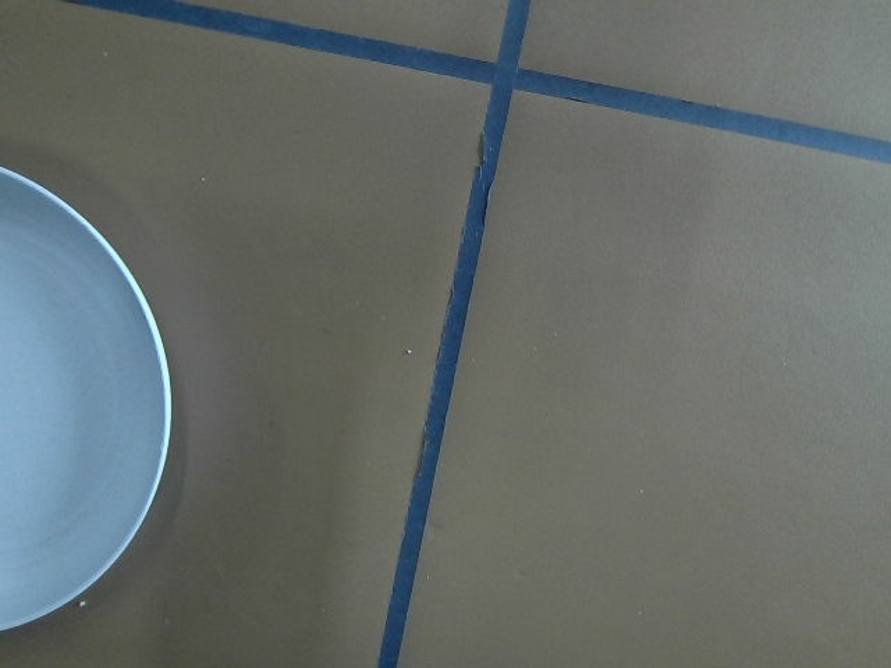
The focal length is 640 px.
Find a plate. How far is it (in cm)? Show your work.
Position in the image: (85, 379)
Edges: (85, 220), (85, 587)
Span in the image = 587 - 220 = 367 px
Physical span ≈ 17.6 cm
Depth = focal length · physical span / span in the image = 640 · 17.6 / 367 = 30.7 cm
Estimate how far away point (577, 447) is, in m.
0.33
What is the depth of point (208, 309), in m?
0.32
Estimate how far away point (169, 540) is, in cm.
32.9
